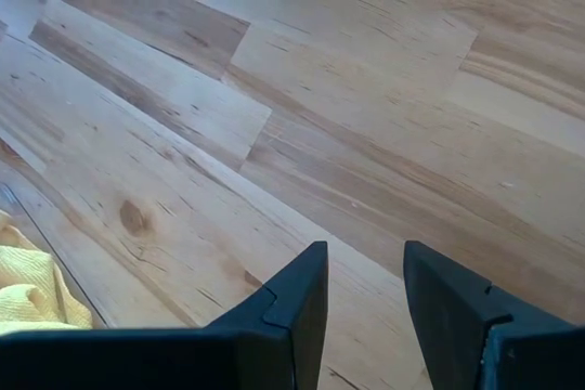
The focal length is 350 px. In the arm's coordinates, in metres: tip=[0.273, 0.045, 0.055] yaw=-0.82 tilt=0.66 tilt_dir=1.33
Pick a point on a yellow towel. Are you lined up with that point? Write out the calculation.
Yellow towel: pixel (31, 303)
Spot straight below the gripper: (415, 256)
Offset right in the image ≈ -0.218 m
Offset up in the image ≈ -0.027 m
Image right, in the arm's axes = (cos(yaw), sin(yaw)) = (cos(-0.82), sin(-0.82)) = (0.682, -0.731)
Image up, in the arm's axes = (-sin(yaw), cos(yaw)) = (0.731, 0.682)
Move = offset right × image right + offset up × image up = -0.218 × (0.682, -0.731) + (-0.027) × (0.731, 0.682) = (-0.168, 0.141) m
Goal = tip + move = (0.273, 0.045) + (-0.168, 0.141) = (0.105, 0.186) m
Distance to move = √((-0.168)² + 0.141²) = 0.219 m
Lined up (within 0.02 m)? 0.219 ≥ 0.02, so no
